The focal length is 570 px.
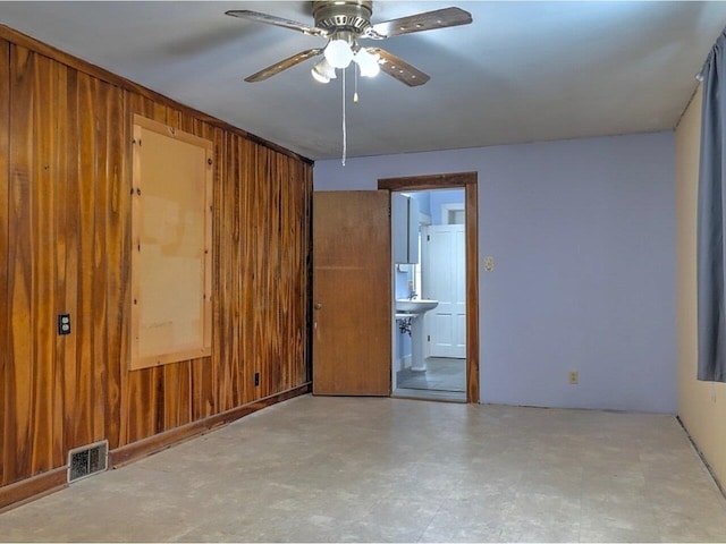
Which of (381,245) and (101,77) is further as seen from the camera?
(381,245)

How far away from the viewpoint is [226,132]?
4.33 metres

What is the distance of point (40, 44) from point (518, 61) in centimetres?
247

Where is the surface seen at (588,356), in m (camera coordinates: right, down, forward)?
(1.88, 0.71, 4.74)

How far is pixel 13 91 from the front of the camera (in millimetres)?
2748

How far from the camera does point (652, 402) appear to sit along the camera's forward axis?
4.56 meters

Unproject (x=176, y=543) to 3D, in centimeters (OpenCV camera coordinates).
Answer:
(-76, 111, 232)

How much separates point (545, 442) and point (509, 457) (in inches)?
17.2

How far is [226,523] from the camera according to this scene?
8.30 ft

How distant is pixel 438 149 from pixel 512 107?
1305 mm

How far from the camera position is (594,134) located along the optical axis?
4645mm

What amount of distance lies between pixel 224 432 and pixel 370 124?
2.52 m

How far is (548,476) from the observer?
310cm

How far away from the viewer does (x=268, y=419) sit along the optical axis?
4.43 m

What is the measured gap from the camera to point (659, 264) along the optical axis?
4582mm

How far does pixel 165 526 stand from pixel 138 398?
46.2 inches

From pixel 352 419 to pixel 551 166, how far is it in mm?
2728

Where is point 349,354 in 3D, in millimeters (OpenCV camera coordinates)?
(-124, 784, 5406)

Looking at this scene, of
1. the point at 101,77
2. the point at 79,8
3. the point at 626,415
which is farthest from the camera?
the point at 626,415

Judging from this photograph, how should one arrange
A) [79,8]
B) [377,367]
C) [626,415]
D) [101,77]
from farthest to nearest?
1. [377,367]
2. [626,415]
3. [101,77]
4. [79,8]

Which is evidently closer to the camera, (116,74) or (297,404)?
(116,74)

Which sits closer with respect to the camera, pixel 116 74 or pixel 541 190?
pixel 116 74

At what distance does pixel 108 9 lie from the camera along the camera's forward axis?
2486 millimetres
